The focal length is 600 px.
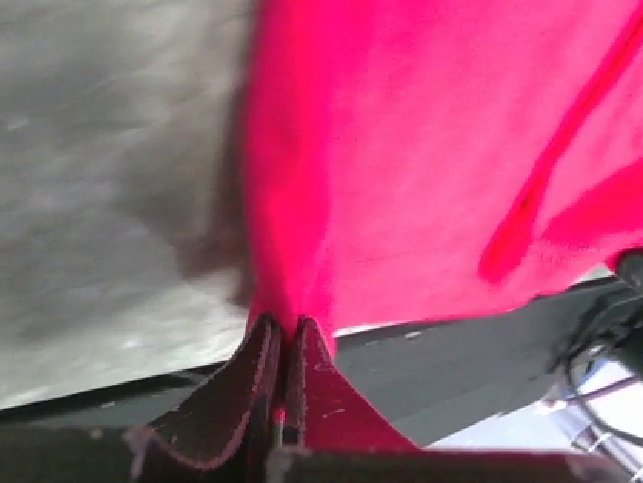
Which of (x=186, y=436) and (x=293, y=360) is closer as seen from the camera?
(x=186, y=436)

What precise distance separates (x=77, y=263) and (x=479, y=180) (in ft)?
0.408

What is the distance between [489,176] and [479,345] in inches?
5.79

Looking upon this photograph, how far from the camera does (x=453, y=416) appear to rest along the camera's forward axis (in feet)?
1.219

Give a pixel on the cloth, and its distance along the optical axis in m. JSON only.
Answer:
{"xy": [473, 83], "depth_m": 0.166}

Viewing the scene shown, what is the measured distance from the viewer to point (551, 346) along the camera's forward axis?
403 mm

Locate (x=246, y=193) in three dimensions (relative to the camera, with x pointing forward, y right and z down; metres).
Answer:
(0.147, -0.018, -0.012)

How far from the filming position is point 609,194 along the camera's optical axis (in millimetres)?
255

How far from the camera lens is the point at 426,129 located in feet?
0.548

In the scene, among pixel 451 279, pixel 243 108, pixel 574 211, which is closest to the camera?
pixel 243 108

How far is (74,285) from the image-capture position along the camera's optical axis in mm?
138

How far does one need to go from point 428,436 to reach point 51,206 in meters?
0.303

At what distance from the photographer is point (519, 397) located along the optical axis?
17.33 inches

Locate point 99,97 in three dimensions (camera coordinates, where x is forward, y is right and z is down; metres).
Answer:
(0.113, -0.042, -0.027)

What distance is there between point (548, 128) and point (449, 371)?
6.29 inches

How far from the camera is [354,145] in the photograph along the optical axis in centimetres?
15.4

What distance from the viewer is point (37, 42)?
3.96 inches

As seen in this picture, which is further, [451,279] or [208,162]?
[451,279]
